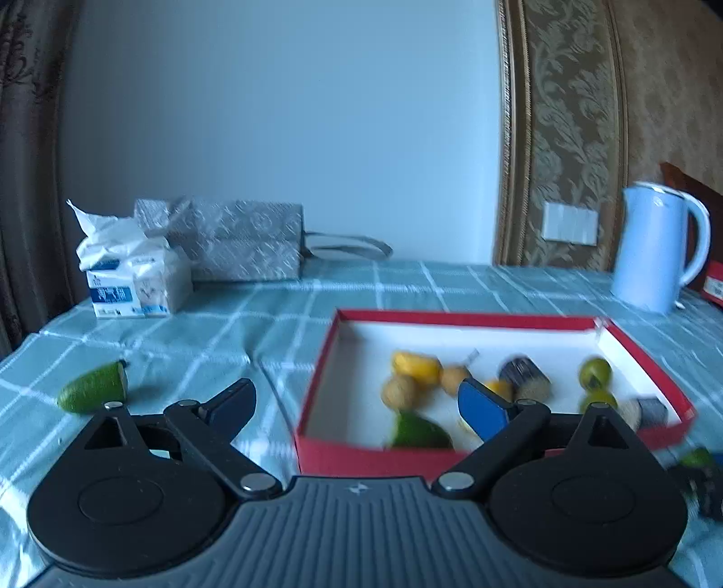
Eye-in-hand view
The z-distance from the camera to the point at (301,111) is 67 centimetres.
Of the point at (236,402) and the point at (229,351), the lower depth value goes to the point at (236,402).
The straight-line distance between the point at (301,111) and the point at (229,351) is 59 centimetres.
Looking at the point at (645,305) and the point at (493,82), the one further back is the point at (493,82).
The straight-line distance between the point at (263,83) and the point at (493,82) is 53 centimetres.
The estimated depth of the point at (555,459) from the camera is 6 centimetres.
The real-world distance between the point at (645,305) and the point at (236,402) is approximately 66 centimetres.
